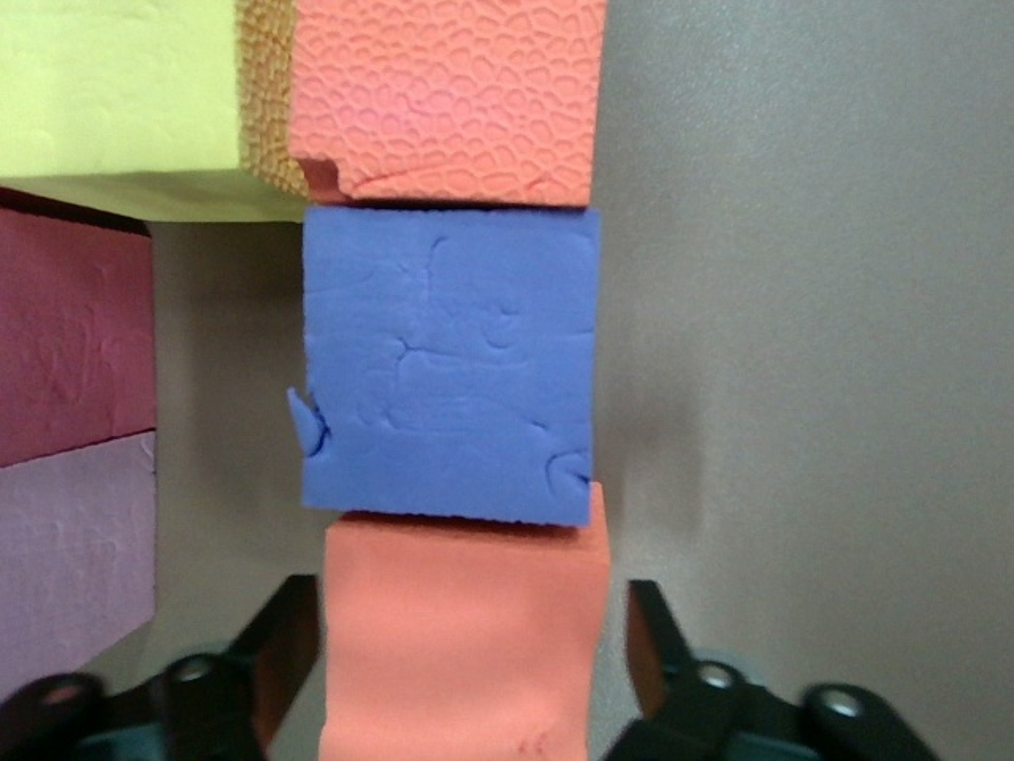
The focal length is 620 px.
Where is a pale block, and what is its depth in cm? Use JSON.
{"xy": [72, 557], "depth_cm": 16.2}
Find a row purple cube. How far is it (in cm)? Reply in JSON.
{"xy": [449, 382], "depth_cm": 12.0}
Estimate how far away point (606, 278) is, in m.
0.172
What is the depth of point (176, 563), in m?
0.194
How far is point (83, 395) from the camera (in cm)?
16.2
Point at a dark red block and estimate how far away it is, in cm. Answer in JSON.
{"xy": [72, 335], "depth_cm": 15.7}
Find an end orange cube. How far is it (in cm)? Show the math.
Pixel: (460, 634)
Edges: (325, 621), (602, 621)
Size in the image = 602 − 325 = 277 px
Real size ≈ 5.7 cm
Distance from the camera = focal length × real size / size in the image = 620 × 5.7 / 277 = 12.8 cm
